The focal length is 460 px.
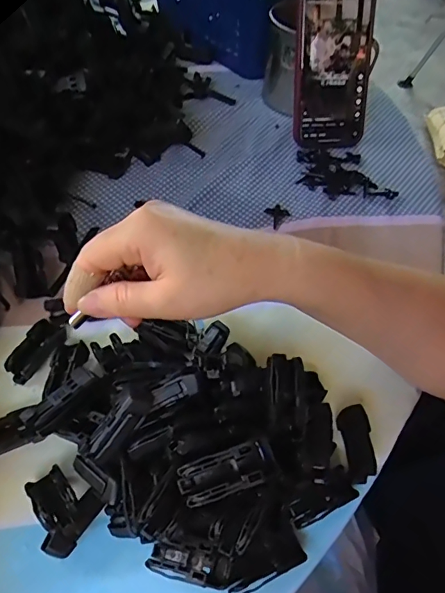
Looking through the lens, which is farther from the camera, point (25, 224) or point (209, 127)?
point (209, 127)

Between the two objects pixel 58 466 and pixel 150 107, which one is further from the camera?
pixel 150 107

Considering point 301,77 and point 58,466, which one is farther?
point 301,77

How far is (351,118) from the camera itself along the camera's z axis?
50.9 centimetres

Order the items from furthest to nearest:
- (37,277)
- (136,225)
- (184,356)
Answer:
(37,277) > (184,356) > (136,225)

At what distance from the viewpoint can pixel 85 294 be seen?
263mm

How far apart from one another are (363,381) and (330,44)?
35.4 centimetres

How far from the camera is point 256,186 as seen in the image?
1.530 ft

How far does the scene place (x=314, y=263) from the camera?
0.835 feet

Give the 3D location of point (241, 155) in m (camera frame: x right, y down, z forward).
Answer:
(0.020, -0.147, 0.497)

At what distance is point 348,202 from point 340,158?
7.5cm

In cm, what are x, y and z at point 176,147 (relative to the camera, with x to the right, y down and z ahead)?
(-4.8, -15.4, 49.2)

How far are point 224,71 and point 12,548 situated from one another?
1.934ft

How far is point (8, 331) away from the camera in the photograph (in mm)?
337

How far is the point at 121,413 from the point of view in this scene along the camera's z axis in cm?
24.1

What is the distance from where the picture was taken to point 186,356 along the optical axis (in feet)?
1.020

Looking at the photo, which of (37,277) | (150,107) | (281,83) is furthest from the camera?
(281,83)

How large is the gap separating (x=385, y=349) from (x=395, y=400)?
39 millimetres

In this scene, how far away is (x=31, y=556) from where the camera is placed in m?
0.245

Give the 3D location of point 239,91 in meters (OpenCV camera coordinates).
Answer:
(0.021, -0.252, 0.591)

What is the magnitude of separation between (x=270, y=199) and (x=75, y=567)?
0.344 m

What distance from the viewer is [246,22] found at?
56.4 cm

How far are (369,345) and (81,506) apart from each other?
0.205m
